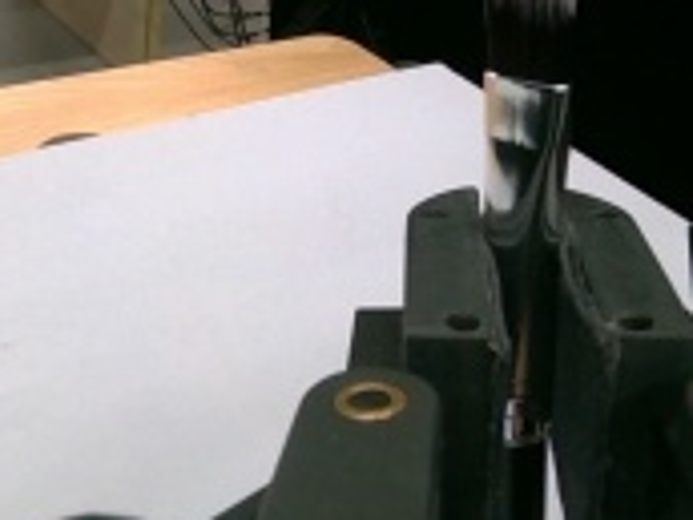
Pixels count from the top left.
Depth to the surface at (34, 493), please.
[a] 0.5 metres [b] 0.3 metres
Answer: [b] 0.3 metres
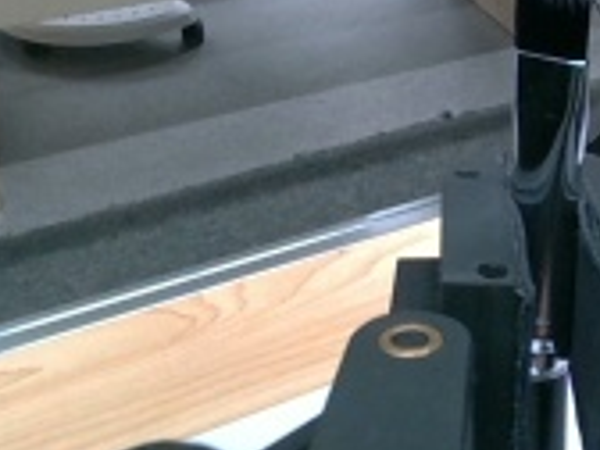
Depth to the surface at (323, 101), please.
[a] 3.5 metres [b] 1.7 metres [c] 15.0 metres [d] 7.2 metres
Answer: [b] 1.7 metres
